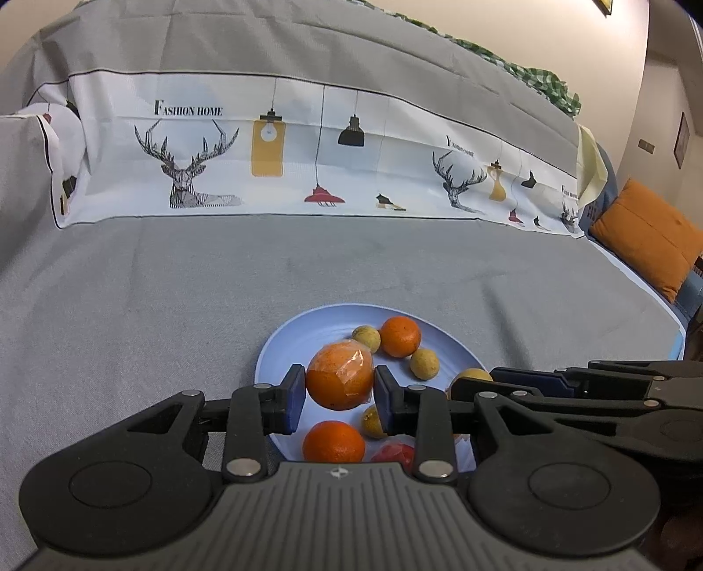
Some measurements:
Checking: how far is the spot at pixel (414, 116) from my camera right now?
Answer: 0.630 meters
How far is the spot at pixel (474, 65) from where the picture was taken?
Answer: 0.651 meters
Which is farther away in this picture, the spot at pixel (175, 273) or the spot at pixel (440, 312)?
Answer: the spot at pixel (440, 312)
